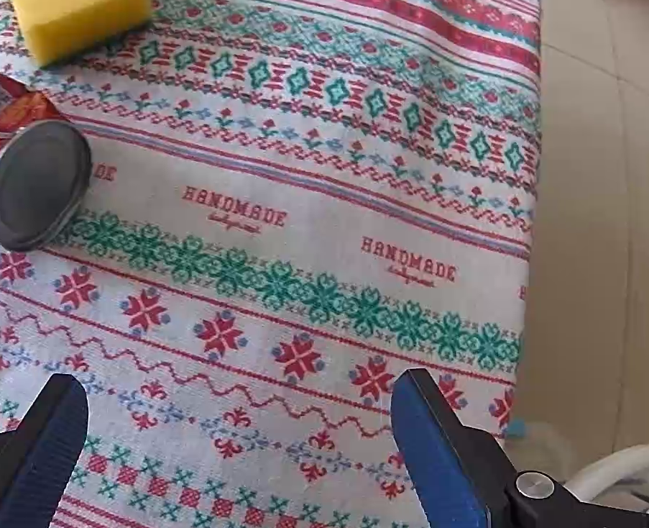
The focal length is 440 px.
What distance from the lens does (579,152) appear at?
646 mm

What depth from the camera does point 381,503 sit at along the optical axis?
157 millimetres

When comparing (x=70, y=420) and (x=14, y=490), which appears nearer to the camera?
(x=14, y=490)

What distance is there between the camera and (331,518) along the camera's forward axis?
0.15 meters

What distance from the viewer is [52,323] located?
0.16 metres

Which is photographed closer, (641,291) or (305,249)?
(305,249)

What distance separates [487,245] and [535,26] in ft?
0.51

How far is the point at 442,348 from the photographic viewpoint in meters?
0.18

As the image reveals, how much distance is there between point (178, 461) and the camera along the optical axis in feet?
0.49

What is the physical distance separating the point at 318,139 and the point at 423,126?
50 mm

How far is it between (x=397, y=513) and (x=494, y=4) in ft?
0.88

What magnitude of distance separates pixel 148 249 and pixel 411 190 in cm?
10.6

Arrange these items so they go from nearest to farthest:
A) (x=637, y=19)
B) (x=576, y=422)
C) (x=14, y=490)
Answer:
(x=14, y=490) < (x=576, y=422) < (x=637, y=19)

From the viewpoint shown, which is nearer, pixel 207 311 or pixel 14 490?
pixel 14 490

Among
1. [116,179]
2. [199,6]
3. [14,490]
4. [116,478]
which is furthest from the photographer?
[199,6]

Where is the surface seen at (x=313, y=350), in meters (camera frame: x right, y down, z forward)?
(-0.004, 0.030, 0.170)

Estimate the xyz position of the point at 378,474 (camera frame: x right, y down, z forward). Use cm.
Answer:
(2.0, 7.2, 16.0)

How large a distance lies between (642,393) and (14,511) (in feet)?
2.21

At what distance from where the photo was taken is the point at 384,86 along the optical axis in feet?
0.71

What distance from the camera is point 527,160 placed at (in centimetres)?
22.1

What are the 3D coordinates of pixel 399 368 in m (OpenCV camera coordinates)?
(0.027, 0.037, 0.174)

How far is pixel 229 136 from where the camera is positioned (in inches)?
7.66

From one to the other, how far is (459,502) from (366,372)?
89 mm
